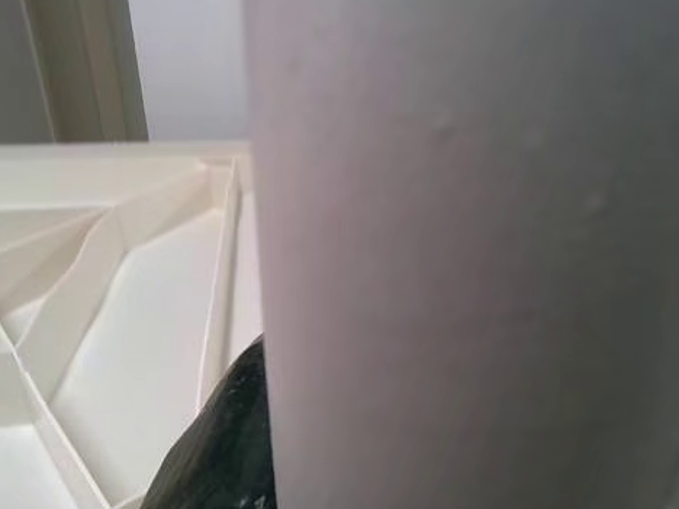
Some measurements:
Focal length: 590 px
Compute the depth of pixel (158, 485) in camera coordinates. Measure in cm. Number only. 6.2
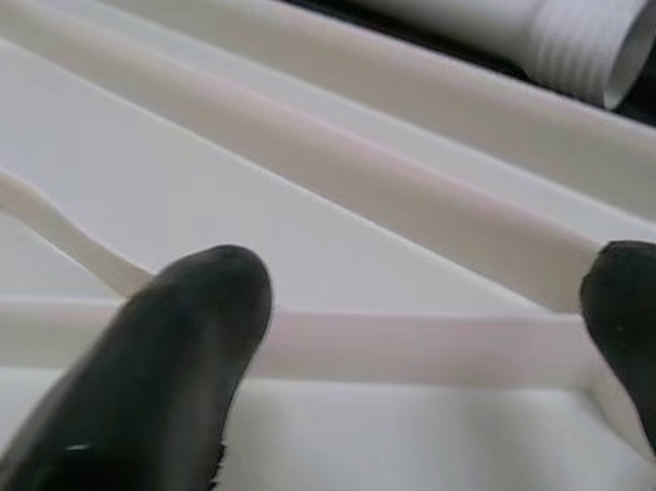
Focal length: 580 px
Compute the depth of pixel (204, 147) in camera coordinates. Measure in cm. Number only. 21.0
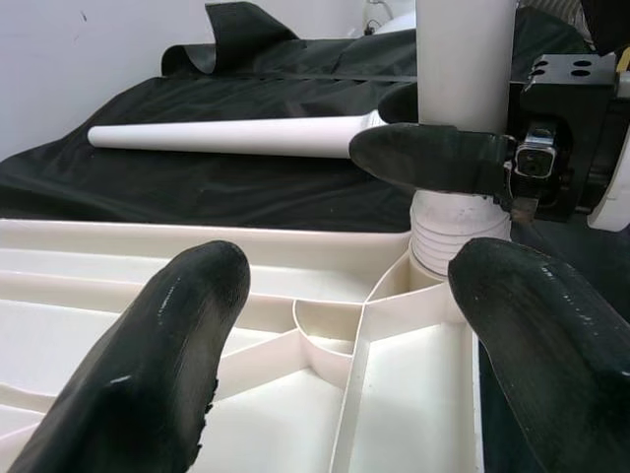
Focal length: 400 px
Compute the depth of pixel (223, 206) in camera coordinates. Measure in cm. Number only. 33.2
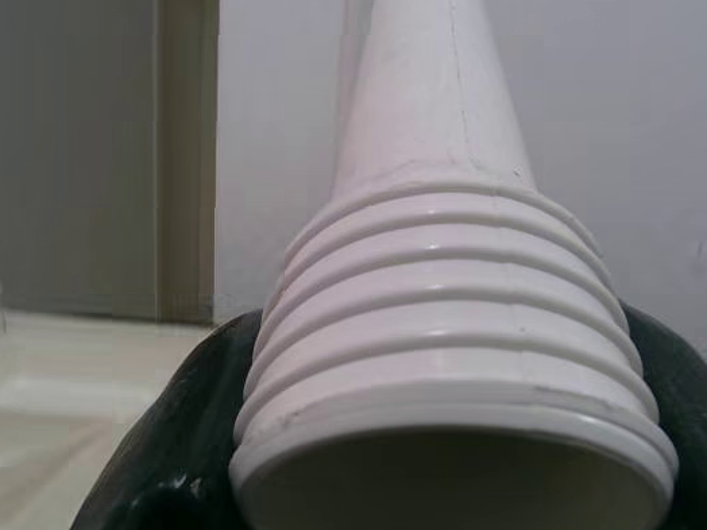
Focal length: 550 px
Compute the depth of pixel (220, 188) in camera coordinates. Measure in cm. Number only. 54.8
